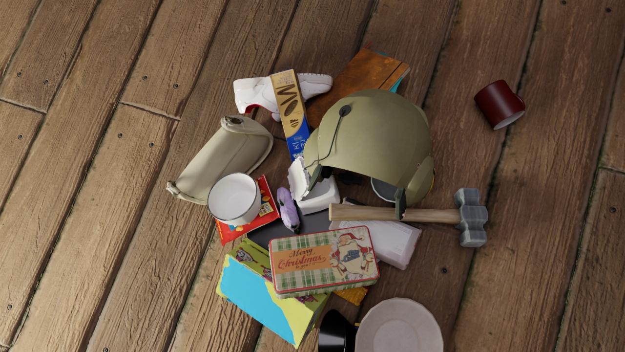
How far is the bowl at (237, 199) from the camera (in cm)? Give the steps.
Edges: (207, 200), (261, 200)
Actual size ≈ 11.7 cm
Size in the image = 261 − 207 = 54 px
Focal length ≈ 450 px
Distance = focal length × actual size / size in the image = 450 × 11.7 / 54 = 97.5 cm
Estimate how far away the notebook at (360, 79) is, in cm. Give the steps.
Edges: (312, 127), (392, 57)
Actual size ≈ 24.4 cm
Size in the image = √((392 − 312)² + (127 − 57)²) = 106 px
Distance = focal length × actual size / size in the image = 450 × 24.4 / 106 = 103.6 cm
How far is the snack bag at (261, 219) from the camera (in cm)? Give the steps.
Edges: (215, 223), (272, 196)
Actual size ≈ 14.4 cm
Size in the image = √((272 − 215)² + (223 − 196)²) = 63 px
Distance = focal length × actual size / size in the image = 450 × 14.4 / 63 = 102.9 cm
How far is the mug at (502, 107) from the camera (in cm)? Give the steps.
Edges: (487, 85), (512, 122)
Actual size ≈ 9.8 cm
Size in the image = √((512 − 487)² + (122 − 85)²) = 45 px
Distance = focal length × actual size / size in the image = 450 × 9.8 / 45 = 98.0 cm
